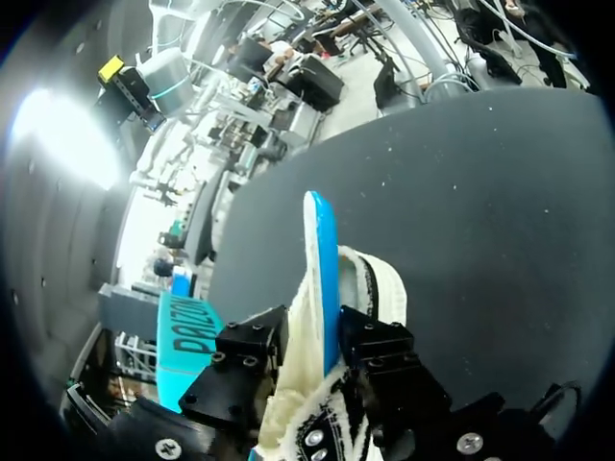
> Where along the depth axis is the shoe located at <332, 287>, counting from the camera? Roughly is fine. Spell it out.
ten centimetres
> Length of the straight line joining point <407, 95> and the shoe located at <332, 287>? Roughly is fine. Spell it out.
one hundred three centimetres
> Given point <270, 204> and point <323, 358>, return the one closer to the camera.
point <323, 358>
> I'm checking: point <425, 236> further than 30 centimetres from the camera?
no
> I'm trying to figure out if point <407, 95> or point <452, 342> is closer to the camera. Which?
point <452, 342>
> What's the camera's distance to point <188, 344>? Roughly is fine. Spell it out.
twenty-five centimetres
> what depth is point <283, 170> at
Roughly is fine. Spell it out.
thirty-eight centimetres
